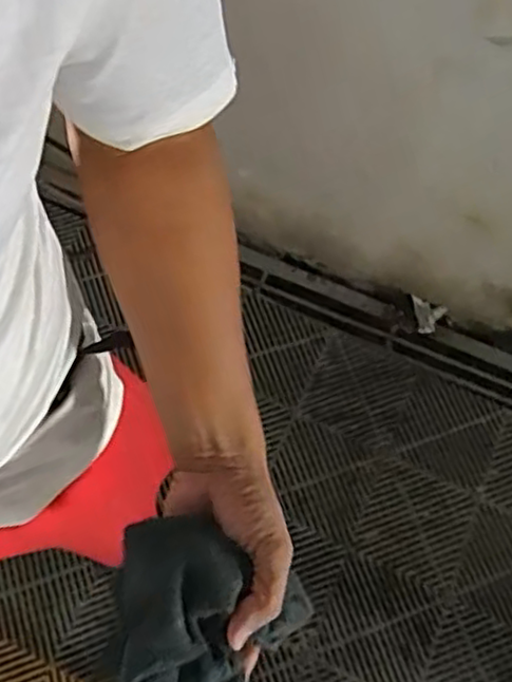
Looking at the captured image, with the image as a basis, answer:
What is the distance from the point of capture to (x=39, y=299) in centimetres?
41.5

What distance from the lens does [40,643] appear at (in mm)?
1301

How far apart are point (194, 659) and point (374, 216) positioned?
81.8 cm

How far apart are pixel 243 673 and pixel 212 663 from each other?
0.028 meters

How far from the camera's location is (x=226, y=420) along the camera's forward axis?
49.9cm

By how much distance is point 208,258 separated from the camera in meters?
0.464

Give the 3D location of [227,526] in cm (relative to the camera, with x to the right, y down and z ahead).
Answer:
(-1.9, 12.3, 49.1)

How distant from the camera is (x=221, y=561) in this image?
47.0 centimetres

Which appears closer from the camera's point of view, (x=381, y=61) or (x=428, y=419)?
(x=381, y=61)

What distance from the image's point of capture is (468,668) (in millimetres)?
1318

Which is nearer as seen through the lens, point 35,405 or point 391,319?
point 35,405

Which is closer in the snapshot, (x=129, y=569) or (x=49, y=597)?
(x=129, y=569)

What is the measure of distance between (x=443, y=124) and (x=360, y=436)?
69.1 cm

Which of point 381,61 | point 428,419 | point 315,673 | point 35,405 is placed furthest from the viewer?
point 428,419

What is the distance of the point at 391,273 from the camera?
1527mm

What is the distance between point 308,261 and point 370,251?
0.136 metres

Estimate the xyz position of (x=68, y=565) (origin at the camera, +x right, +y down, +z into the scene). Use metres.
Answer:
(-0.340, 0.405, 1.342)

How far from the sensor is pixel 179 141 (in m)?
0.435

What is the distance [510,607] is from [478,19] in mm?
1027

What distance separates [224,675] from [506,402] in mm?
1168

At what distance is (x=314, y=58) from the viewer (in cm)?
105.4

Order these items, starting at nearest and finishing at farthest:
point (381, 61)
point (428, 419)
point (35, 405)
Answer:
point (35, 405) → point (381, 61) → point (428, 419)

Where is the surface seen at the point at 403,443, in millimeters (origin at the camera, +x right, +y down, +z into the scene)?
(296, 203, 1451)
